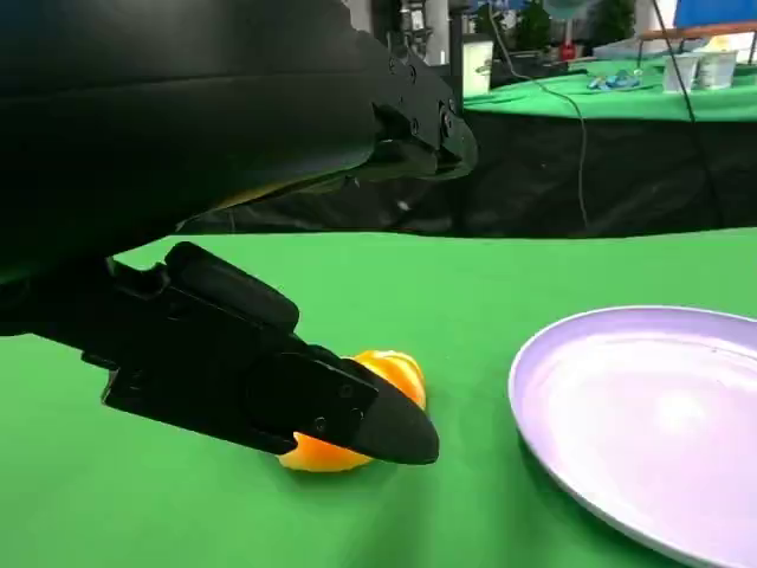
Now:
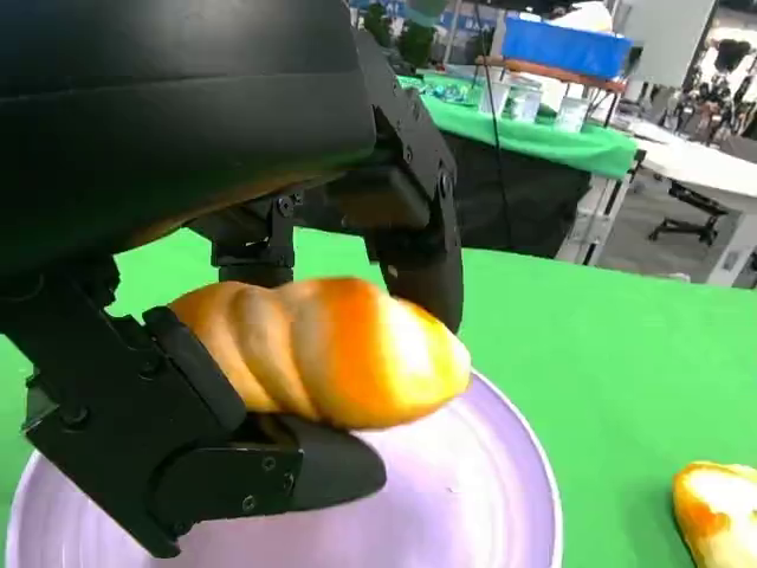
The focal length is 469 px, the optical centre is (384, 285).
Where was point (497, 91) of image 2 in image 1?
[684, 65]
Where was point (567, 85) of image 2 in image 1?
out of view
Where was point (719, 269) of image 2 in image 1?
out of view
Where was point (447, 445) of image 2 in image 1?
out of view
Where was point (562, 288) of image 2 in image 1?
out of view
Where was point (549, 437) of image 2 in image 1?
out of view
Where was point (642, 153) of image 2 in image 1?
out of view
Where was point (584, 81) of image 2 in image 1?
out of view
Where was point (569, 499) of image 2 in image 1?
out of view
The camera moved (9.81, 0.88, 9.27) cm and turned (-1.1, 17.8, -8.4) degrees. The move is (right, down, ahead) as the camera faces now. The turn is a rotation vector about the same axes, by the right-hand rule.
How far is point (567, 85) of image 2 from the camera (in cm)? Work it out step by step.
Same point in image 1: out of view, so can't triangulate
Depth by eye ~ 86.6 cm
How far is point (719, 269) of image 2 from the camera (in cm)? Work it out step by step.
Same point in image 1: out of view, so can't triangulate
Depth by eye ~ 92.2 cm
